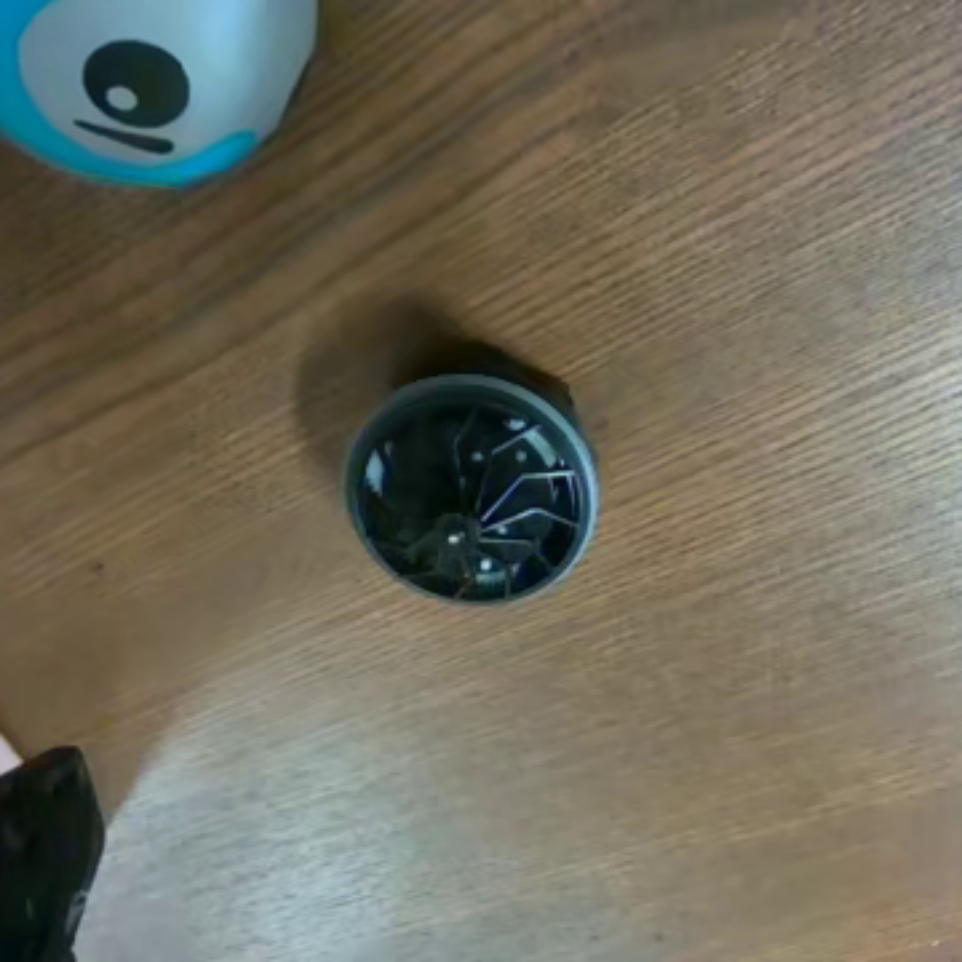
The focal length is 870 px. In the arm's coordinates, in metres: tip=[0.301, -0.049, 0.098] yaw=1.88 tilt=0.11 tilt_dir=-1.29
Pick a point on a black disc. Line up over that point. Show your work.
Black disc: at (468, 493)
Spot straight below the gripper: (567, 476)
Error right in the picture ≈ -0.019 m
Error up in the picture ≈ -0.003 m
Picture right, in the arm's axes = (cos(yaw), sin(yaw)) = (cos(1.88), sin(1.88)) = (-0.304, 0.953)
Picture up, in the arm's axes = (-sin(yaw), cos(yaw)) = (-0.953, -0.304)
Move = error right × picture right + error up × picture up = -0.019 × (-0.304, 0.953) + (-0.003) × (-0.953, -0.304) = (0.009, -0.017) m
New position = tip + move = (0.301, -0.049) + (0.009, -0.017) = (0.310, -0.066) m
Distance to move = √(0.009² + (-0.017)²) = 0.019 m
Already lined up (within 0.02 m)? 0.019 < 0.02, so yes
